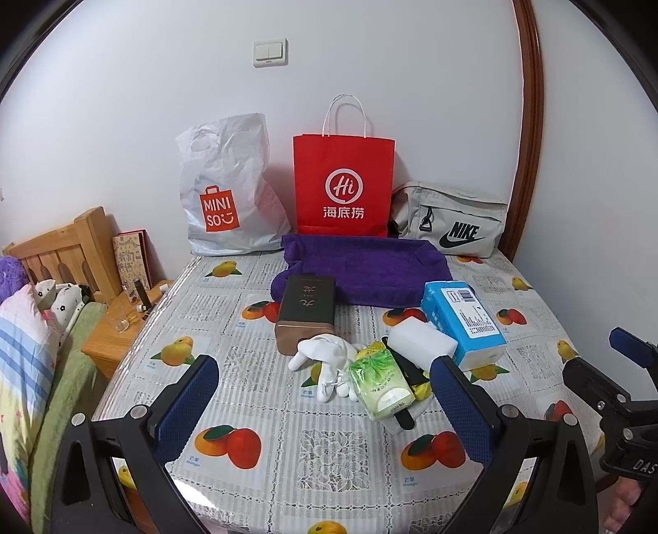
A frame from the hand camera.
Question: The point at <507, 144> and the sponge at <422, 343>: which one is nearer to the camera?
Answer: the sponge at <422, 343>

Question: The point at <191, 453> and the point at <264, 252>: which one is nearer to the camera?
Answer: the point at <191, 453>

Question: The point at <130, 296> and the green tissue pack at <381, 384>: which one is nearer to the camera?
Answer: the green tissue pack at <381, 384>

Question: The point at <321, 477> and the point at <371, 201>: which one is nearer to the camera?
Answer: the point at <321, 477>

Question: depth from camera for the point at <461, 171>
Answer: 62.8 centimeters

